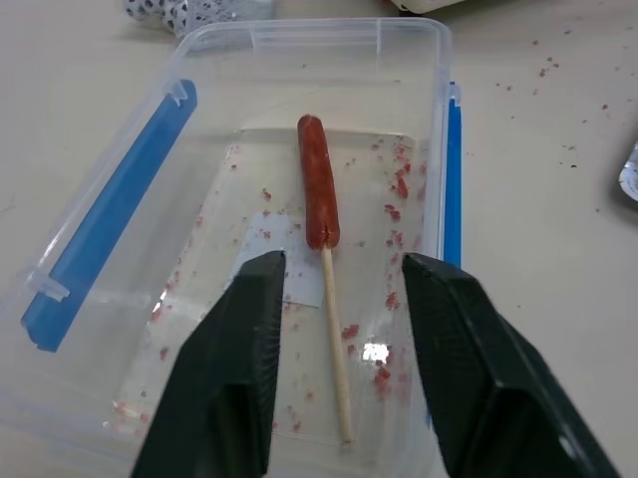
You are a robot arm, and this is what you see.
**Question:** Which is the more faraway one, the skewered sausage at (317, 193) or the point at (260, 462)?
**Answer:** skewered sausage at (317, 193)

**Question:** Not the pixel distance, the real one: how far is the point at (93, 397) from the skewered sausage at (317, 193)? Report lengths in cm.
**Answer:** 14.2

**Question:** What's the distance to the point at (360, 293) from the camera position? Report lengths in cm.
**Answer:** 18.4

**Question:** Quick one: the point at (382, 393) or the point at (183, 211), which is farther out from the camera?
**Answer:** point at (183, 211)

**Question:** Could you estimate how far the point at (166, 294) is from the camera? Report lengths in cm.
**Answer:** 19.9

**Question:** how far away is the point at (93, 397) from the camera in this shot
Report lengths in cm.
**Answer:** 17.5

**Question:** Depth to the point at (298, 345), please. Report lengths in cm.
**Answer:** 17.3

